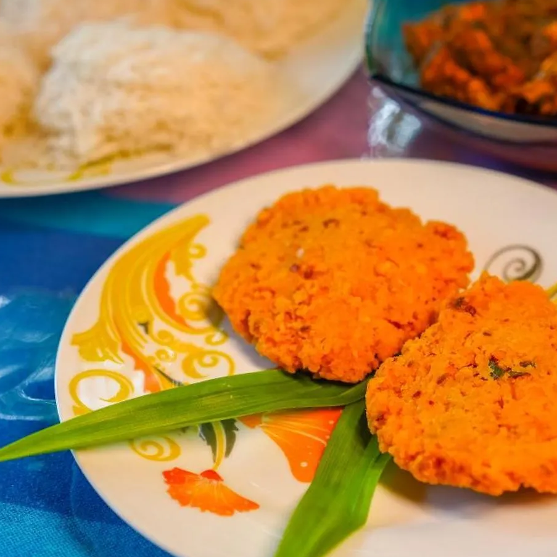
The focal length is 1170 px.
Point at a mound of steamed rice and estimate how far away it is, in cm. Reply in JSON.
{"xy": [152, 94], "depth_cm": 44.6}
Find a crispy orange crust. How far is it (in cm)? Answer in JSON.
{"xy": [507, 394], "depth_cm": 30.6}
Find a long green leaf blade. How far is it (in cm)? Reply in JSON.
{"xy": [181, 412], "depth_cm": 33.0}
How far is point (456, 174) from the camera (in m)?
0.410
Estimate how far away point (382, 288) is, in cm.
34.7
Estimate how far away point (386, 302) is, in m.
0.345
